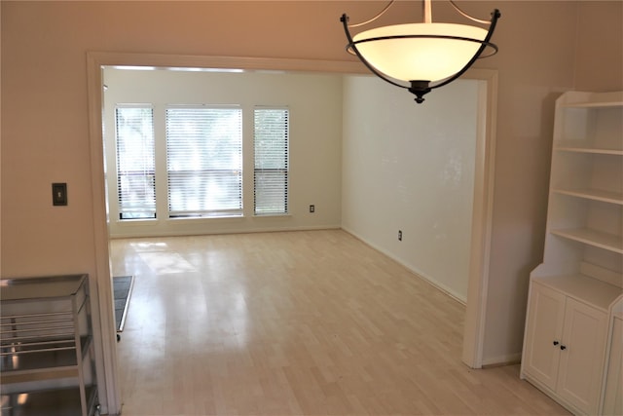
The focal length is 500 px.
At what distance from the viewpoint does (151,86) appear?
288 inches

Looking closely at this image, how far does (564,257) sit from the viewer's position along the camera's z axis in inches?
128

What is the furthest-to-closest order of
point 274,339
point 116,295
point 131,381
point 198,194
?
point 198,194 > point 116,295 > point 274,339 > point 131,381

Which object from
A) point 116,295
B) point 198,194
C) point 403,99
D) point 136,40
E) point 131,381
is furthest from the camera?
point 198,194

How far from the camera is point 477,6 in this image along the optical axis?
10.2ft

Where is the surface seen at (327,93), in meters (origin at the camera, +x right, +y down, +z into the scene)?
(0.26, -1.82, 7.96)

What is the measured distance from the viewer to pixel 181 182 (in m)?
7.67

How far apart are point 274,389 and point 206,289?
215 centimetres

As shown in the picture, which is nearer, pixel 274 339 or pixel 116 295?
pixel 274 339

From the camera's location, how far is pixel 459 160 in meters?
4.81

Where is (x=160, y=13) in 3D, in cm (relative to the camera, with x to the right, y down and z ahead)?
(-81, -104, 268)

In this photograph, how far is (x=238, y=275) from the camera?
18.5ft

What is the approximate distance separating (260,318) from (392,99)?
10.7 feet

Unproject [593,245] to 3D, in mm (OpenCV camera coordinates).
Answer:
(1640, 215, 2918)

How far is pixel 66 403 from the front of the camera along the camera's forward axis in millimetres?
2742

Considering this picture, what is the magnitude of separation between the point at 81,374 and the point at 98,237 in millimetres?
713

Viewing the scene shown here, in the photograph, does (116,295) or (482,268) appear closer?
(482,268)

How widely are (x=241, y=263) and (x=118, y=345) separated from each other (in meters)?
2.47

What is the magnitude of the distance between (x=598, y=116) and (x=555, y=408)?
181cm

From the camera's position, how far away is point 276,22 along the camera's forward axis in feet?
9.38

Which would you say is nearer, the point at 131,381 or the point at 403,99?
the point at 131,381

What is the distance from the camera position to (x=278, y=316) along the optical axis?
4391mm

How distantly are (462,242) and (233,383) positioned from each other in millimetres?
2625
